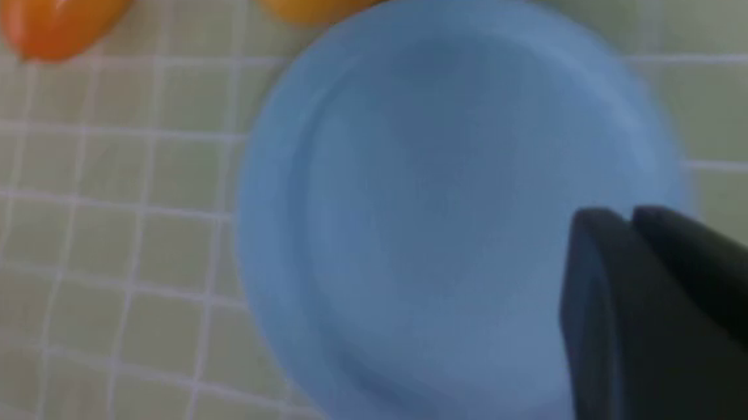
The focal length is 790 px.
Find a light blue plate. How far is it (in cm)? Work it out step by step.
Location: (429, 148)
Endpoints: (239, 205), (689, 205)
Size in pixels = 689 − 239 = 450 px
Real size ≈ 18.7 cm
Distance from the camera = focal length × real size ÷ size in pixels = 790 × 18.7 ÷ 450 = 32.8 cm
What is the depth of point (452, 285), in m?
0.331
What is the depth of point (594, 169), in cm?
31.2
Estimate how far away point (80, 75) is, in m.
0.448
